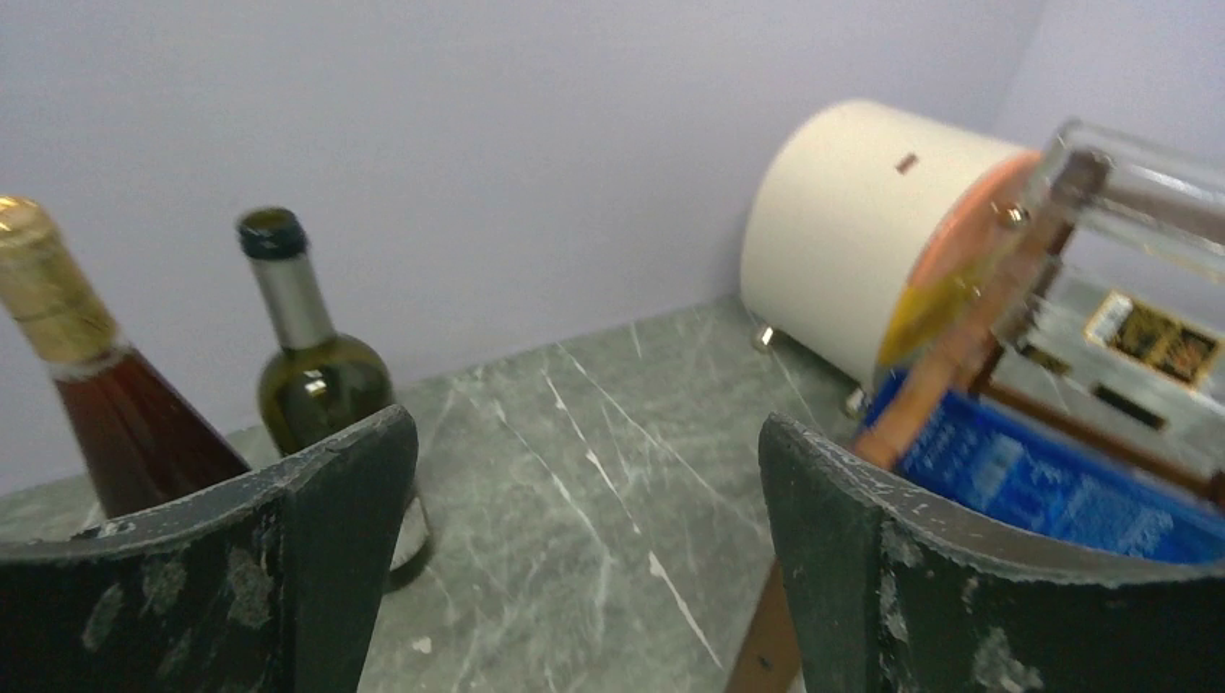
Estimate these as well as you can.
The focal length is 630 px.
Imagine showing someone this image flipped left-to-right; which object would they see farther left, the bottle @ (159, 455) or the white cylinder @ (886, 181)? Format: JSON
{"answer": "the white cylinder"}
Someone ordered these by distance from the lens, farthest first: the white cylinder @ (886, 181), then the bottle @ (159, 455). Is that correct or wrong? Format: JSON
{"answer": "correct"}
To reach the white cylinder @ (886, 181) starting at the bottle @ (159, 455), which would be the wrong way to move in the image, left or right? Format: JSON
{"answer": "left"}
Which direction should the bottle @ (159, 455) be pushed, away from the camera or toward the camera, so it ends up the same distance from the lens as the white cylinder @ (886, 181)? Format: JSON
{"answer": "away from the camera"}
